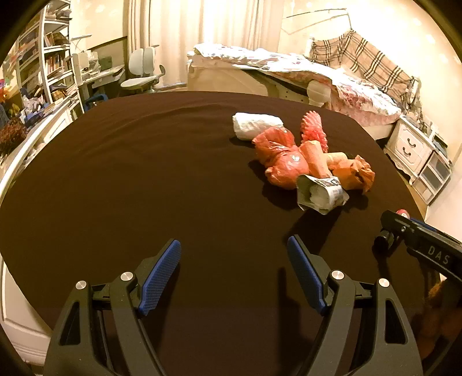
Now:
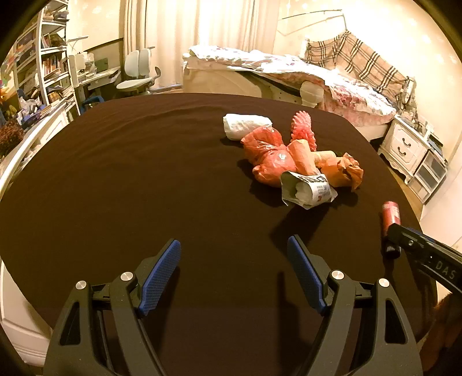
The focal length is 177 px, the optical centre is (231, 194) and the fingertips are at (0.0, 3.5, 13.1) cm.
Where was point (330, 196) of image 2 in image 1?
[343, 199]
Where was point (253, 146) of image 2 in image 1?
[266, 147]
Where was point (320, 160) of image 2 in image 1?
[332, 162]
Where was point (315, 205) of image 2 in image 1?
[330, 209]
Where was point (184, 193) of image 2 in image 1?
[194, 195]
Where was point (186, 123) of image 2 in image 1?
[193, 121]
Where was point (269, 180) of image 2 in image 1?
[282, 182]
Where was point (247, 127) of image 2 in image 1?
[258, 126]
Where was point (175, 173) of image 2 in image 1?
[183, 174]
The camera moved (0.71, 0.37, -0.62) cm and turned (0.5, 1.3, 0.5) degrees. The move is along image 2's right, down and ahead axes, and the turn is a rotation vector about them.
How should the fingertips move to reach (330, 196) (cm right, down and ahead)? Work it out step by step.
Match in image 1: (343, 199)
Lens distortion: too large to triangulate
Estimated depth ≈ 15.8 cm
Right of the camera ≈ 10.0 cm
Down from the camera ≈ 0.2 cm
Offset = (right, down, depth) - fingertips = (10.0, 0.2, 15.8) - (0.0, 3.5, 13.1) = (10.0, -3.3, 2.7) cm
Is that point where the fingertips would close? no
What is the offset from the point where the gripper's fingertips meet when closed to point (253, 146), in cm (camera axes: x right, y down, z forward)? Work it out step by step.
Match in image 1: (266, 147)
Lens distortion: small
Corrected for the turn = (266, 147) rotated by (-0.5, -1.3, -0.5) degrees = (261, 149)
Shift in x = 261 - 253 = 8 px, too small to triangulate
Estimated depth ≈ 18.2 cm
Right of the camera ≈ 2.4 cm
Down from the camera ≈ -5.1 cm
Offset = (right, down, depth) - fingertips = (2.4, -5.1, 18.2) - (0.0, 3.5, 13.1) = (2.4, -8.6, 5.1) cm
Is that point where the fingertips would close? no
